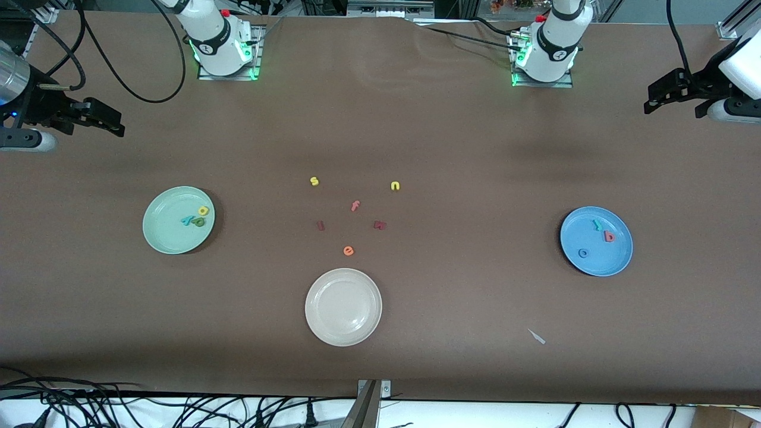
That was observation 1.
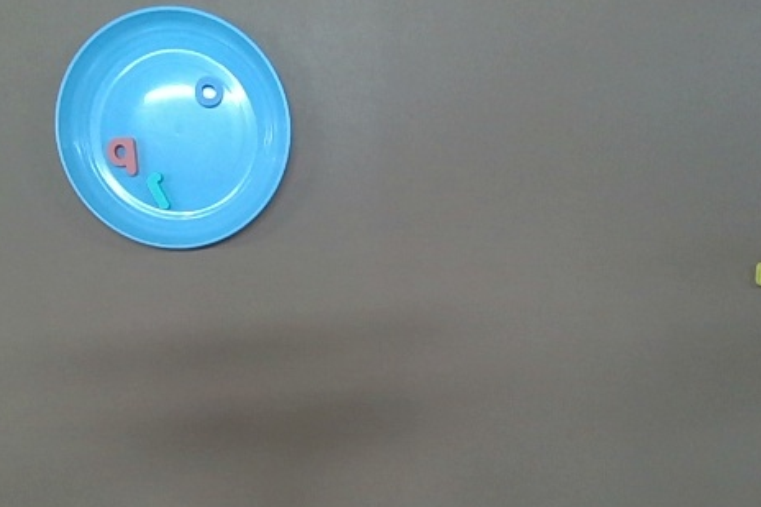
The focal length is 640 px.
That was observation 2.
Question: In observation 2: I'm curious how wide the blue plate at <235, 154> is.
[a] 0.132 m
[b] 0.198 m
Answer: b

